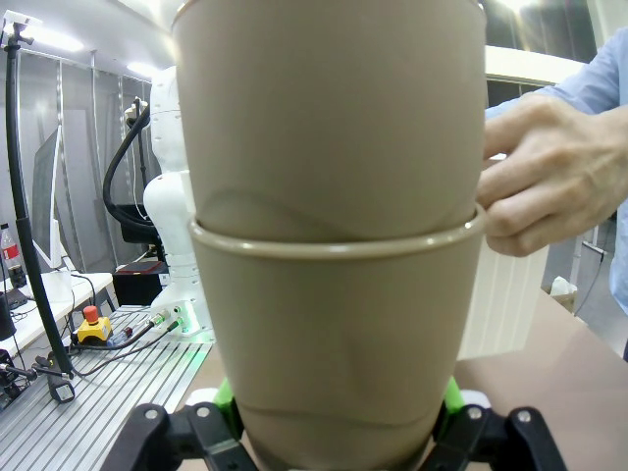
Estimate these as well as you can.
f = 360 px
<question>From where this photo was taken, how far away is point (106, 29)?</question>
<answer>2.677 m</answer>
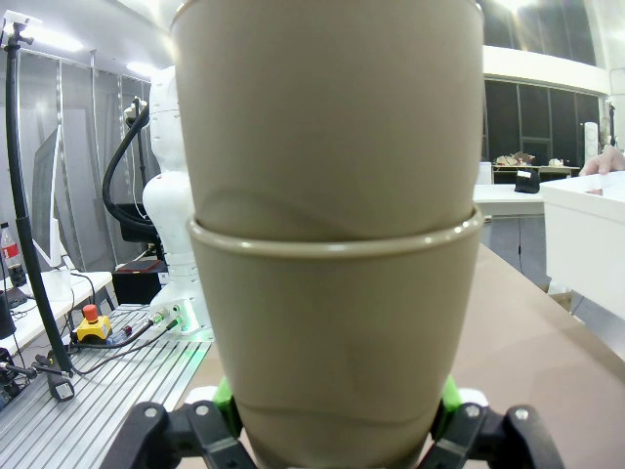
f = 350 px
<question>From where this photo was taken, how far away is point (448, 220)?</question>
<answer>0.068 m</answer>
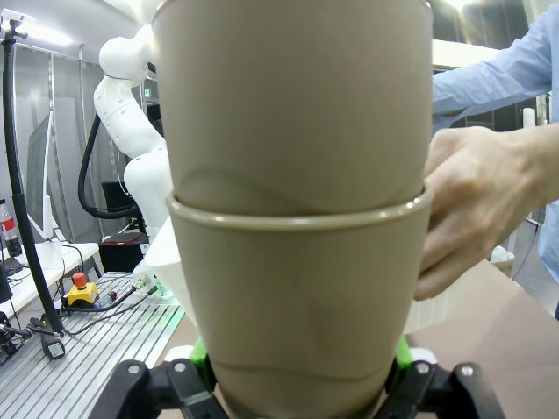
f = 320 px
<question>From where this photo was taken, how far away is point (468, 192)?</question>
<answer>0.161 m</answer>
